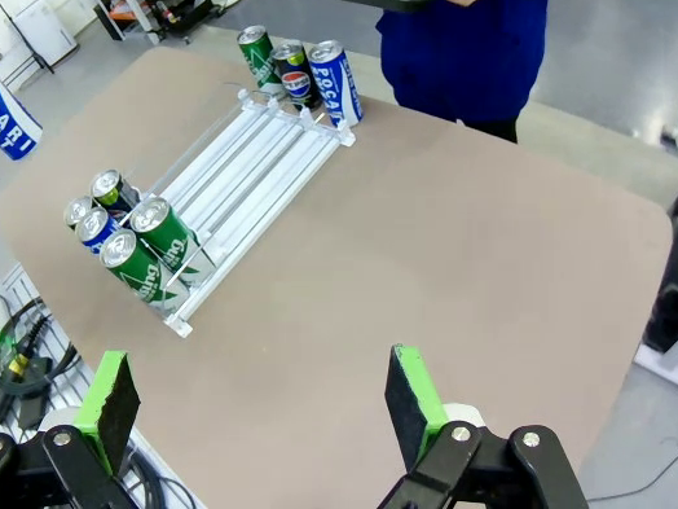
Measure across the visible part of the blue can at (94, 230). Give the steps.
Actual size ≈ 4.8 cm
Opposite edges: (82, 243), (109, 216)
Size in pixels = √((109 − 82)² + (243 − 216)²) = 38 px
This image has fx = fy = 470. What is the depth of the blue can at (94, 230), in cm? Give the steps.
Distance = focal length × actual size / size in pixels = 470 × 4.8 / 38 = 59.4 cm
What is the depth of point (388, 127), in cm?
68.2
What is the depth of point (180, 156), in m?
0.820
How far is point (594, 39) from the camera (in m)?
1.807
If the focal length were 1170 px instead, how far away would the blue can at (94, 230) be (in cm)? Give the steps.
Distance = focal length × actual size / size in pixels = 1170 × 4.8 / 38 = 147.8 cm
